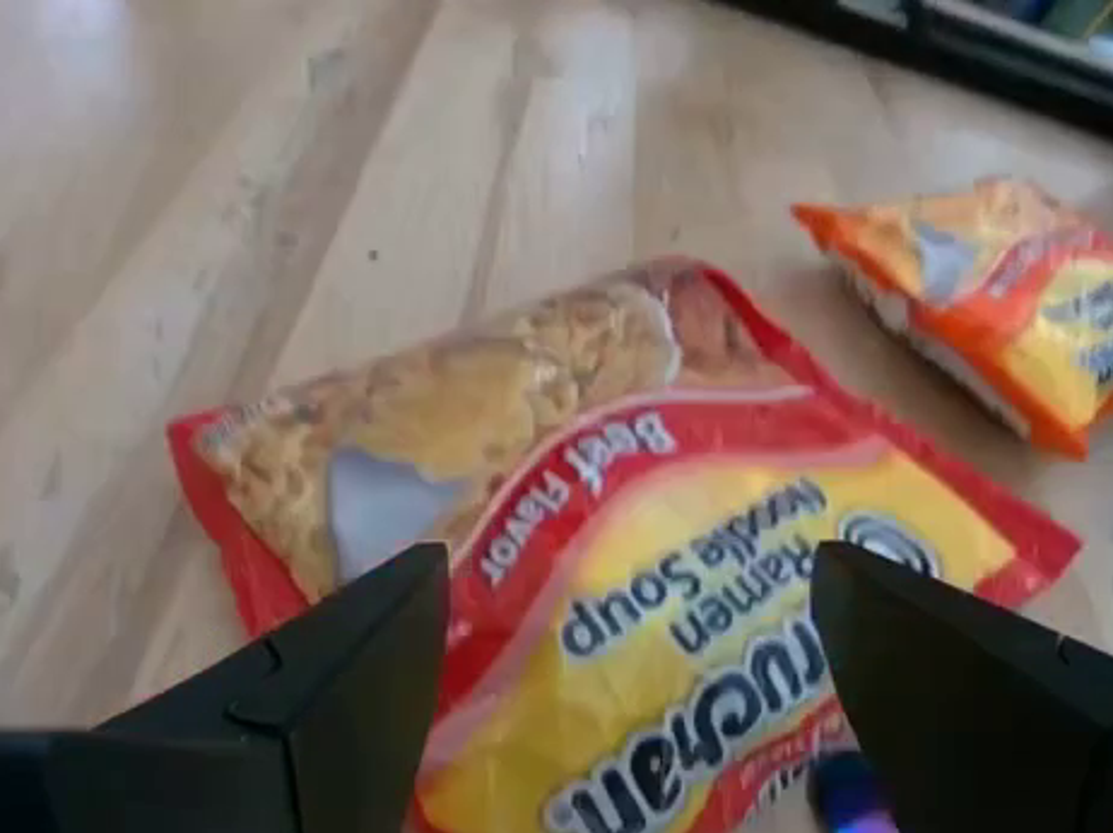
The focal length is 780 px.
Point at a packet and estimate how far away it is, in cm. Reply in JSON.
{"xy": [627, 449], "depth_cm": 14.9}
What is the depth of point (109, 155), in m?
0.23
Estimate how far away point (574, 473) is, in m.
0.14
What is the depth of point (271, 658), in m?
0.07
